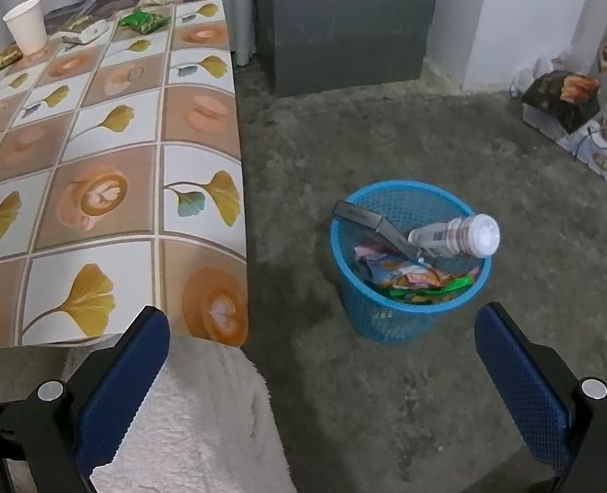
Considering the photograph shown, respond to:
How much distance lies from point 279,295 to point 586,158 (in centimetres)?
106.0

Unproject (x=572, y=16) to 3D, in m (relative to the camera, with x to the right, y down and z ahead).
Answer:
(1.070, -0.892, 1.017)

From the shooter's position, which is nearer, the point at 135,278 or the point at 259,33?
the point at 135,278

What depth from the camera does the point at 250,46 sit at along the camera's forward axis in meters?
1.279

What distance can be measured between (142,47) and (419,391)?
689 mm

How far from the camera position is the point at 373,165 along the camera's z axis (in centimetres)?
97.1

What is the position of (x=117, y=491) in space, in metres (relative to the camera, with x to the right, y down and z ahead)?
(-0.127, 0.169, 0.196)

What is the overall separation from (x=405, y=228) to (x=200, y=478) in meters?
0.551

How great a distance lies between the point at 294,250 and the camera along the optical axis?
2.634ft

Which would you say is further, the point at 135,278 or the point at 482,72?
the point at 482,72

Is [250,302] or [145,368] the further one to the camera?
[250,302]

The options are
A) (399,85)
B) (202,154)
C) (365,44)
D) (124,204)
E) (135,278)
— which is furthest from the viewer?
(399,85)

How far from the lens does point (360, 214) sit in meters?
0.578

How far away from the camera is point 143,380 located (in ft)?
0.302

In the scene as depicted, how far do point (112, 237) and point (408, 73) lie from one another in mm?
1291

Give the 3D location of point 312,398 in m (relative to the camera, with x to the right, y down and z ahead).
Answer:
(0.013, 0.260, 0.615)

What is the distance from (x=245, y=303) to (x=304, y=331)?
1.432 ft

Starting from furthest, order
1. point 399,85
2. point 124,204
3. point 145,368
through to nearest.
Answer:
point 399,85 > point 124,204 > point 145,368

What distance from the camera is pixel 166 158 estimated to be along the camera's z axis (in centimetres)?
28.5

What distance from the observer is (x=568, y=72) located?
0.956m

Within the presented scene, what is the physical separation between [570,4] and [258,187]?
4.549 ft

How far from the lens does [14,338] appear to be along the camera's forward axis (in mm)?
184

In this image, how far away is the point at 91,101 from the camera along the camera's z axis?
33.6 cm
